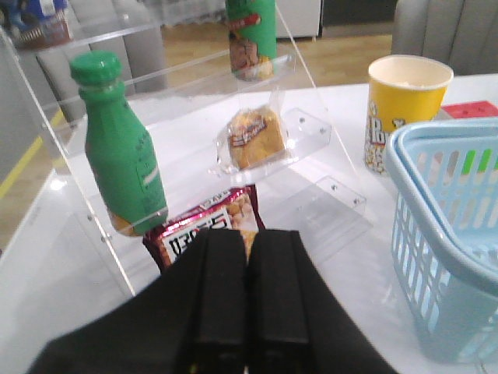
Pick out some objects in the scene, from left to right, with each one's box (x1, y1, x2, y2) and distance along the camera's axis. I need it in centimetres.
- green bottle: [70, 51, 167, 236]; 36.7 cm
- green can: [226, 0, 277, 80]; 48.8 cm
- packaged bread: [228, 106, 285, 170]; 48.8 cm
- yellow paper cup: [364, 55, 454, 175]; 53.9 cm
- light blue plastic basket: [385, 118, 498, 362]; 30.0 cm
- red object: [442, 101, 498, 118]; 64.0 cm

